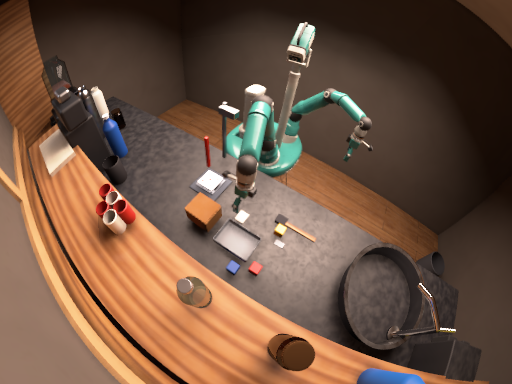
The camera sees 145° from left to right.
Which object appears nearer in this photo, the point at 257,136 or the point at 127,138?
the point at 257,136

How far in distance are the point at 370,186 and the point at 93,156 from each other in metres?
2.89

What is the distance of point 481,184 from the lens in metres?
1.29

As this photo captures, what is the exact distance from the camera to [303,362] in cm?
30.5

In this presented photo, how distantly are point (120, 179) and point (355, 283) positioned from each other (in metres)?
1.37

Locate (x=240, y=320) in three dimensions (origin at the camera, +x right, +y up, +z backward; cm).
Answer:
(-4.3, -35.5, -48.0)

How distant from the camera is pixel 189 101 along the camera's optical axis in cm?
314.5

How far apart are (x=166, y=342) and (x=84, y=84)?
8.481 ft

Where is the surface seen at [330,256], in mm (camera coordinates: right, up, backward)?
(364, -315, -908)

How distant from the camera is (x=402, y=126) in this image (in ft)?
5.39

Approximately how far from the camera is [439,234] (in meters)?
2.07

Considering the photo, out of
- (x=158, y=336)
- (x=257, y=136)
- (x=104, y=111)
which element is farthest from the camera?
(x=104, y=111)

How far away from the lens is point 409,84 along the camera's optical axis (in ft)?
4.34

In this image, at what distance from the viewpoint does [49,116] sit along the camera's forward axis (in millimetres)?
1020

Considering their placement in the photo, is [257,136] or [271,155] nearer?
[257,136]

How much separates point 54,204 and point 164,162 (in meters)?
0.69

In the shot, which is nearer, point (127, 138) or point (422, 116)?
point (127, 138)

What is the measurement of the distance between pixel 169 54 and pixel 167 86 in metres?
0.52

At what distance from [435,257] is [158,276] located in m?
2.80

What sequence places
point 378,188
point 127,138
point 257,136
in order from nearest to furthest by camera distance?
point 257,136, point 127,138, point 378,188

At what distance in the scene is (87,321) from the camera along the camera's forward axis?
355mm

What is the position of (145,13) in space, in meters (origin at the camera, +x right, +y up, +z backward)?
(-1.361, 2.199, -1.528)

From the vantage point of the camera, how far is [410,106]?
145.4 cm
